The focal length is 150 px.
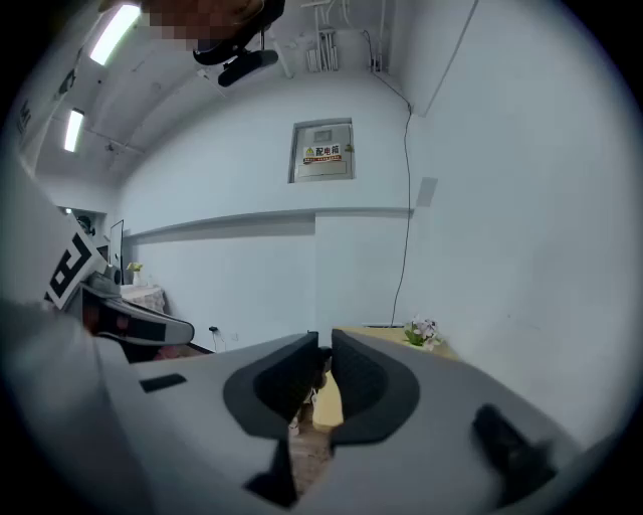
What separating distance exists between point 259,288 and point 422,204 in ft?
4.51

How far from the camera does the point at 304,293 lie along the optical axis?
1.15 m

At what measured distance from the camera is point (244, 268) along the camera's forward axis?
4.000ft

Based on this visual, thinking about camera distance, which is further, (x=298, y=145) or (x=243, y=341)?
(x=243, y=341)

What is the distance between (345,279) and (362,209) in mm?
482

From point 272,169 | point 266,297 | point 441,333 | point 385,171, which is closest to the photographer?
point 441,333

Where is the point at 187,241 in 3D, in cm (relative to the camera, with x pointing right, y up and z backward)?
(-145.6, 15.1, -130.7)

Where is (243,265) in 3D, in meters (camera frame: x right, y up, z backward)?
(-0.685, -0.078, -1.219)

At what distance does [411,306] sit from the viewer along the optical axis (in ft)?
3.05

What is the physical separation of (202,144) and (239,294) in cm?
161.1

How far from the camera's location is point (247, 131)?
3.481ft

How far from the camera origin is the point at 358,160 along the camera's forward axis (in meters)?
0.94

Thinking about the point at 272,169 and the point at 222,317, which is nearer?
the point at 272,169

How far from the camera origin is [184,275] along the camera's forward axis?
1.32 meters

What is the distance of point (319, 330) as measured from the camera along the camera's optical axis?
105.1 centimetres

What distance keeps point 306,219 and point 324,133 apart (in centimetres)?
72.0

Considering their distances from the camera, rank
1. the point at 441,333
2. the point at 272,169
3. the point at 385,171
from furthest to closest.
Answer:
the point at 272,169
the point at 385,171
the point at 441,333

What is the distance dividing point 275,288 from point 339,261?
1.857ft

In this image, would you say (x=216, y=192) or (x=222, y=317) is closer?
(x=216, y=192)

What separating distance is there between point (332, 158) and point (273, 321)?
137.7cm

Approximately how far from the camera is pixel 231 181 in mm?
1071

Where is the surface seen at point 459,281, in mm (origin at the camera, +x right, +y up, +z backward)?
(673, -124, -595)

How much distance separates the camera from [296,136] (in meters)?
1.04
